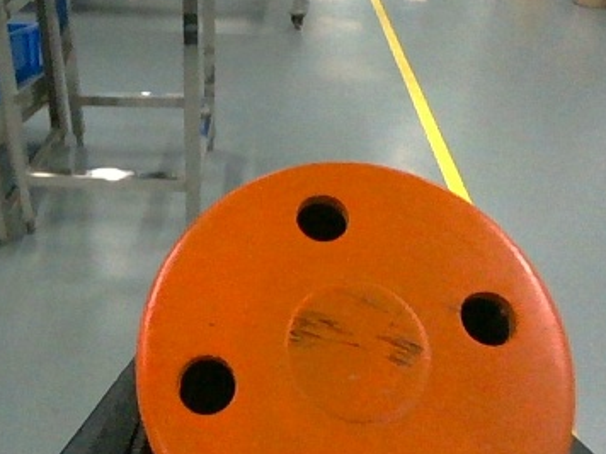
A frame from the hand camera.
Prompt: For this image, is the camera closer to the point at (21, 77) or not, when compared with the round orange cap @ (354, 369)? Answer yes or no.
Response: No.

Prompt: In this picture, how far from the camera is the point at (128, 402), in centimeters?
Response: ~7.1 centimeters.

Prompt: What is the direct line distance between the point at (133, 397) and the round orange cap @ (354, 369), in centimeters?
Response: ~2.3 centimeters.

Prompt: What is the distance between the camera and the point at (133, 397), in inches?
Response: ~2.8 inches.

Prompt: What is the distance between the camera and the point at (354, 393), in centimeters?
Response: ~6.8 centimeters.

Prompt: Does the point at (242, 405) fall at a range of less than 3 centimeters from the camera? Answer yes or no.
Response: No.

